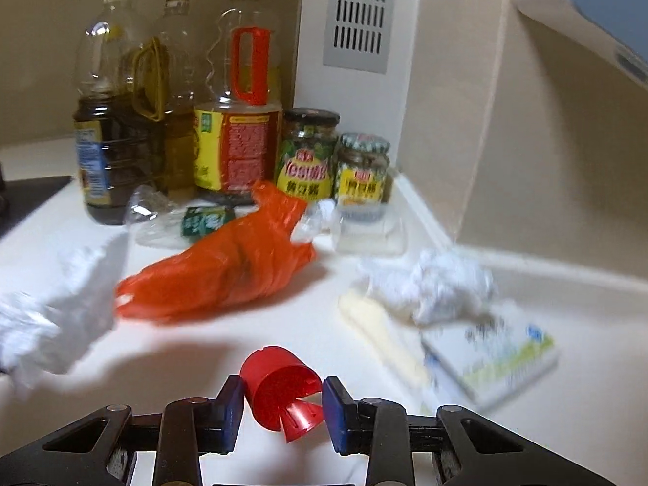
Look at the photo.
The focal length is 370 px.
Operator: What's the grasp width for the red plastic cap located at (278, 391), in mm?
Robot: 30 mm
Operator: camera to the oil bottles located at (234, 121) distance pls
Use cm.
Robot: 37.9 cm
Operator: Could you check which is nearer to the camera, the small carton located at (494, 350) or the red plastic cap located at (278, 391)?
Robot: the red plastic cap
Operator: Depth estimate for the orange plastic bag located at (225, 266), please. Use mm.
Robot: 251 mm
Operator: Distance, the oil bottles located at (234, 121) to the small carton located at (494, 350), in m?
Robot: 0.346 m
